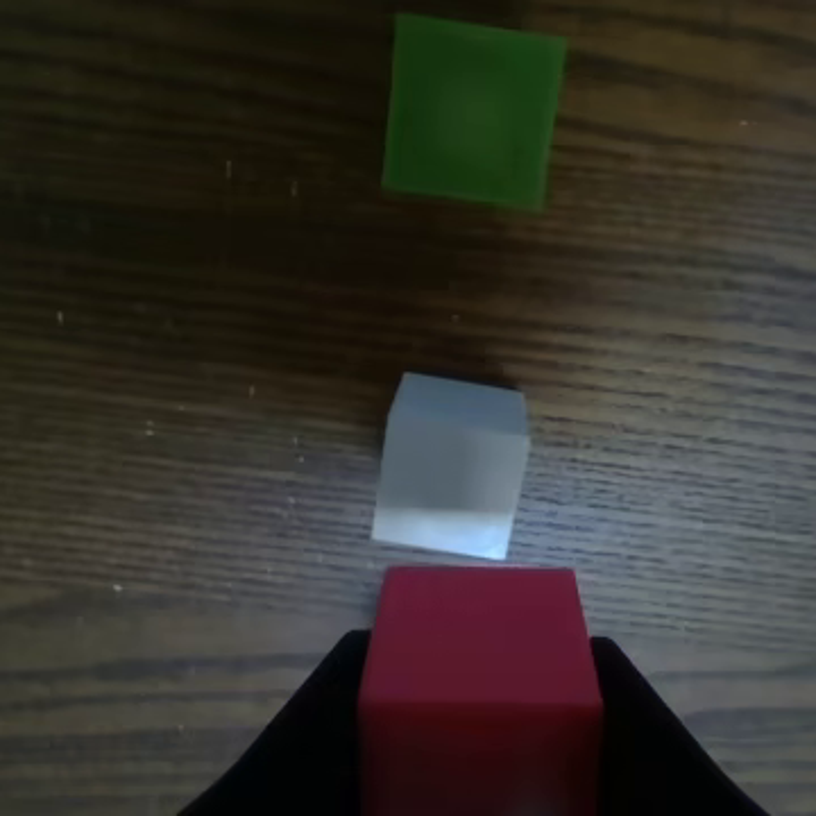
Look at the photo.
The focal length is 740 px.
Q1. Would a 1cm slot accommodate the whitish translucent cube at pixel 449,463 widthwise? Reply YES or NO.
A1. NO.

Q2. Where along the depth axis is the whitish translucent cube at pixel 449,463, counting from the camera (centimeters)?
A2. Approx. 14cm.

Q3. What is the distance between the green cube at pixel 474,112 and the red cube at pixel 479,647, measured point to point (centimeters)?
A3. Approx. 8cm.

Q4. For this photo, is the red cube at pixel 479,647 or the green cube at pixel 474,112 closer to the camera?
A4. The red cube.

